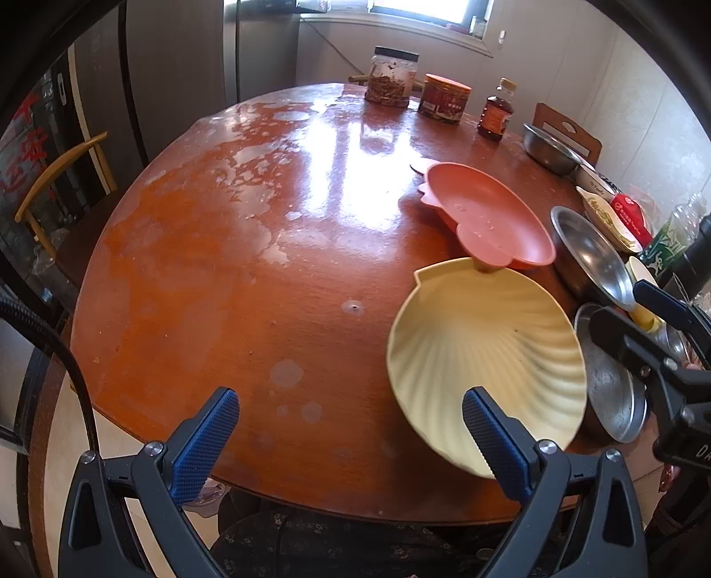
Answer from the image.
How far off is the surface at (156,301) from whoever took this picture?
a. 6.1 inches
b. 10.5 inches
a. 6.1 inches
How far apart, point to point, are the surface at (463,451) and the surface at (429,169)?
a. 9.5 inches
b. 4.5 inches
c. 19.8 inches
a. 9.5 inches
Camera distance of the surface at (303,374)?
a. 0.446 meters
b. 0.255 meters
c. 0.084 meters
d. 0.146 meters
d. 0.146 meters
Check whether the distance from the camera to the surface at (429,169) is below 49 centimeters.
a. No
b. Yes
b. Yes
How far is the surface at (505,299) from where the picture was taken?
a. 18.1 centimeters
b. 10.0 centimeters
a. 18.1 centimeters
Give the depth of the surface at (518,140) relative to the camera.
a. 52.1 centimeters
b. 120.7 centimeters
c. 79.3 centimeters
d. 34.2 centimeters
a. 52.1 centimeters
